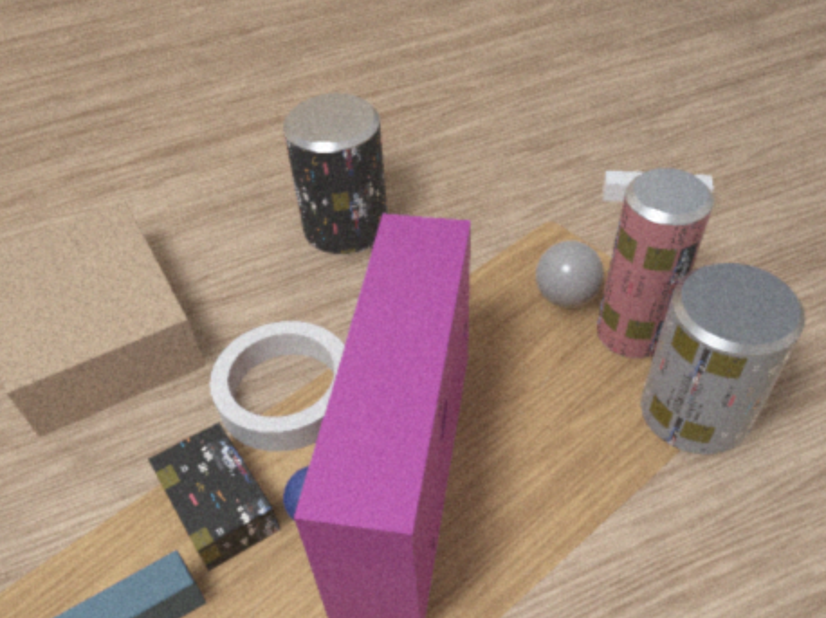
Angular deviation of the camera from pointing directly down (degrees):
44°
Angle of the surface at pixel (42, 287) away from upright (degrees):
90°
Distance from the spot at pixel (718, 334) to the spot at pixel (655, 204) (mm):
91 millimeters
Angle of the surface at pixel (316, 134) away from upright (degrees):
88°
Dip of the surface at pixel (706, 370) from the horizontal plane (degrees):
90°
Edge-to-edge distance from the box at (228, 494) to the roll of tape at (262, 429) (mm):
7 millimeters
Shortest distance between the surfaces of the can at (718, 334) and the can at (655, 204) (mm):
16 millimeters
